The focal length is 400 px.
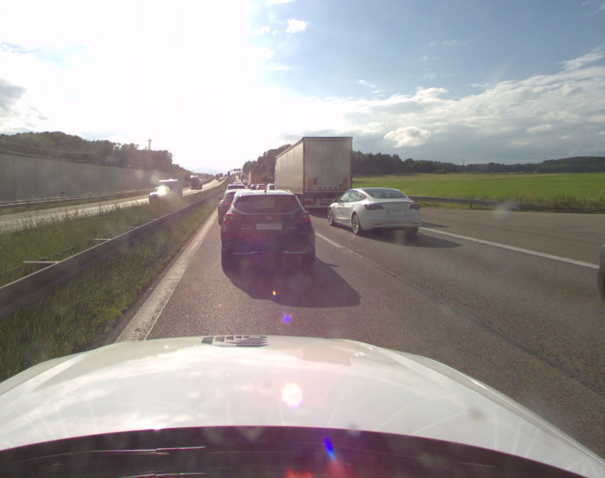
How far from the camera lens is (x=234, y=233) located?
7122 mm

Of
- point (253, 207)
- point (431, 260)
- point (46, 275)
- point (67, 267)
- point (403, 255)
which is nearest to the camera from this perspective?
point (46, 275)

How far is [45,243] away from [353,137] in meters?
18.2

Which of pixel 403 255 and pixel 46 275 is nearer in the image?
pixel 46 275

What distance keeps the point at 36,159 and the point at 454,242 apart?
50.3 meters

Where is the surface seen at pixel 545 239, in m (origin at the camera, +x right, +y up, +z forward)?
(6.27, 0.09, 12.09)

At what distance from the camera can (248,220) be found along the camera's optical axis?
7183 mm

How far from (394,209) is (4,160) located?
142 ft

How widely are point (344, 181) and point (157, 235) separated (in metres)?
14.5

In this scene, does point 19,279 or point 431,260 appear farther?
point 431,260

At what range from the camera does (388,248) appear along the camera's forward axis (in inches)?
399

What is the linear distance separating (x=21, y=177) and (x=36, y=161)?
443cm

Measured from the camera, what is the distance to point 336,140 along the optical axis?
21.0 metres

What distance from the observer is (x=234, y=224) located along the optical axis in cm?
716

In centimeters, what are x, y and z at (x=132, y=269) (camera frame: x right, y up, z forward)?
(-264, -48, 593)

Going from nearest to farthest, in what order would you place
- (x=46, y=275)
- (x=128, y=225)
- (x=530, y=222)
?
(x=46, y=275), (x=128, y=225), (x=530, y=222)

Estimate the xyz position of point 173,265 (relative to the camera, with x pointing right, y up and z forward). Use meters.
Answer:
(-2.51, -0.53, 7.54)

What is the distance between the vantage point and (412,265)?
8093mm

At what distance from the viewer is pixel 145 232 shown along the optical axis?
839cm

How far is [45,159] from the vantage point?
4650 centimetres

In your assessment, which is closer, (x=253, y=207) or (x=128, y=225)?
(x=253, y=207)

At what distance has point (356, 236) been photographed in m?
12.4

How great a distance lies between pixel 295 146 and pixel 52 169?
41806mm
